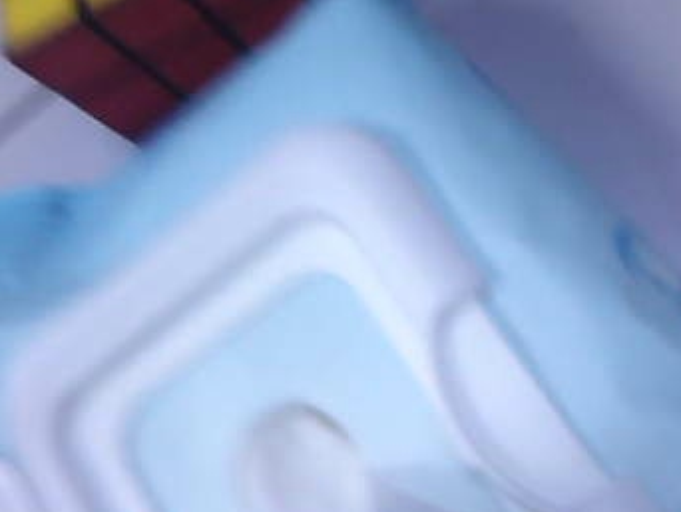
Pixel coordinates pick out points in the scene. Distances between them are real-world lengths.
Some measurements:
**Any idea how far the point at 377,273 is from the point at 80,477? No need to be exact.**
Roughly 6 centimeters.

**Any idea how far the point at 146,60 is from the point at 345,317? No need to be exact.**
Roughly 9 centimeters.

**Any idea how far the point at 628,459 is from the point at 534,369? No need to be exact.**
Roughly 2 centimeters.

**Which one's further back, the point at 377,273 or the point at 146,60?**
The point at 146,60.

**I need to know if the point at 281,48 is closer than 8 centimeters to the camera.**
No.

**Checking: how far is the point at 534,369 from my camera right now? No need to be exact.**
Roughly 13 centimeters.

**In this image, which is closer: the point at 80,477 or the point at 628,459?**
The point at 628,459.

